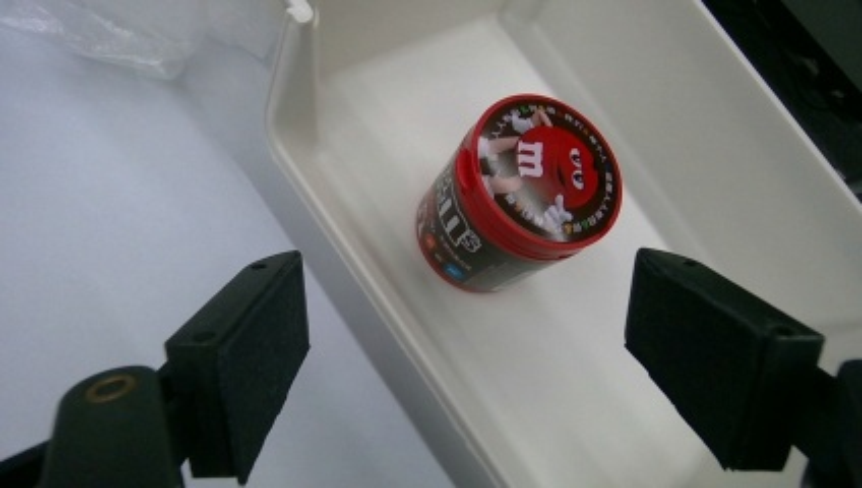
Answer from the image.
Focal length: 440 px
Could you tell me the width of the round tin at (x=521, y=200) in centimeters? Use a full sentence.
Answer:
The width of the round tin at (x=521, y=200) is 5.6 cm.
Along the viewing direction, how far away is the round tin at (x=521, y=200) in centimeters? Use a full sentence.
Answer:
The distance from the camera to the round tin at (x=521, y=200) is 15.5 cm.
What's the 3D distance the round tin at (x=521, y=200) to the tray at (x=537, y=407) in centimeters? Use a full sentence.
Answer:
The 3D distance between the round tin at (x=521, y=200) and the tray at (x=537, y=407) comes to 11.7 cm.
Give the true size of the round tin at (x=521, y=200) along its longest axis. (Unit: centimeters) Use a full sentence.
Answer:
The longest measurement of the round tin at (x=521, y=200) is around 9.3 cm.
